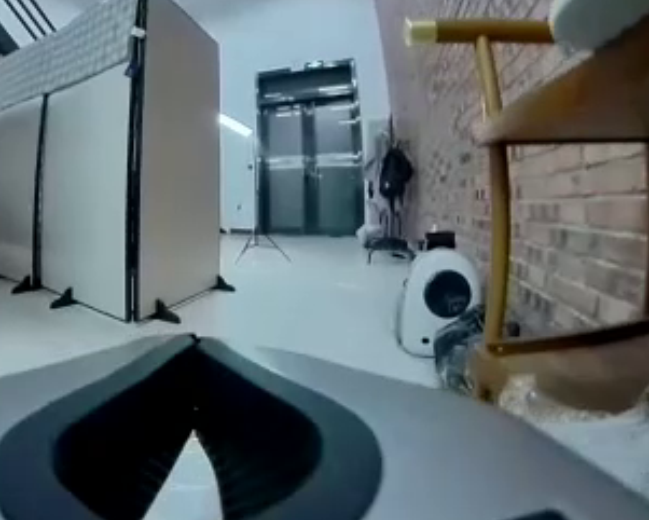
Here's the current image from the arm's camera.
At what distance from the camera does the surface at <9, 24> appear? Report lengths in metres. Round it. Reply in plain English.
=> Measured from the camera, the surface at <9, 24> is 2.04m away.
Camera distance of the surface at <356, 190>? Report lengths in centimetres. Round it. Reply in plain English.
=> The distance from the camera to the surface at <356, 190> is 547cm.
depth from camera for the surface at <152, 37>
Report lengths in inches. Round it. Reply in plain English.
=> The depth of the surface at <152, 37> is 46in.
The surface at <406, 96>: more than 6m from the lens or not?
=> no
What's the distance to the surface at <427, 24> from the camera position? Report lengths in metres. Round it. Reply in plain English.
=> The surface at <427, 24> has a depth from the camera of 0.30m.
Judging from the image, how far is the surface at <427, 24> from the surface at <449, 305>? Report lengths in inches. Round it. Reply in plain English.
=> A straight line from the surface at <427, 24> to the surface at <449, 305> would be 45in long.
